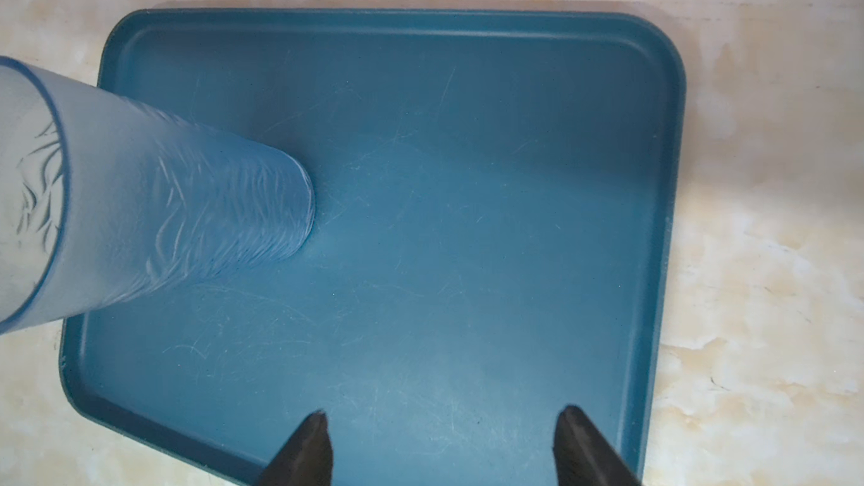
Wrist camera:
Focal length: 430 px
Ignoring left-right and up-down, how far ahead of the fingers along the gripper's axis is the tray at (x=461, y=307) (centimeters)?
Ignoring sideways offset, the tray at (x=461, y=307) is ahead of the fingertips along the approach axis by 11.6 centimeters.
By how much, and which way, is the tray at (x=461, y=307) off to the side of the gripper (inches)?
The TCP must translate sideways to align with the tray at (x=461, y=307), by 0.5 inches right.
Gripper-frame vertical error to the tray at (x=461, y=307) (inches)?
The gripper's vertical error to the tray at (x=461, y=307), expressed in its own frame, is 2.7 inches down.
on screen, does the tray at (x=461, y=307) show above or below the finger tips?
In the camera image, the tray at (x=461, y=307) is above the finger tips.
